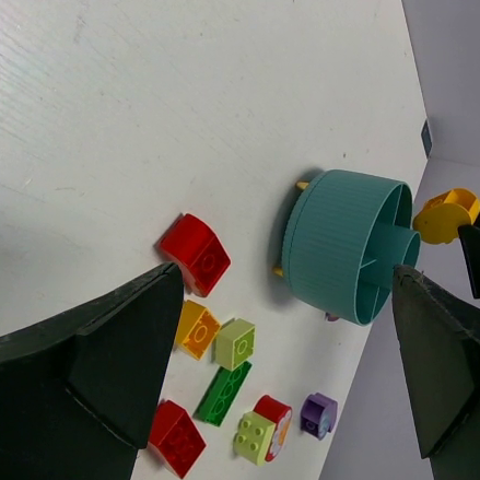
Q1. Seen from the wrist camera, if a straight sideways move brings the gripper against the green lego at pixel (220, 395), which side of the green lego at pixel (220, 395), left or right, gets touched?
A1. Right

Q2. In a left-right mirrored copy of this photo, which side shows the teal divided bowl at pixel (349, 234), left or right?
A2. Left

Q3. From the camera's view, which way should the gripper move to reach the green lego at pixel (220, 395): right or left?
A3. Left

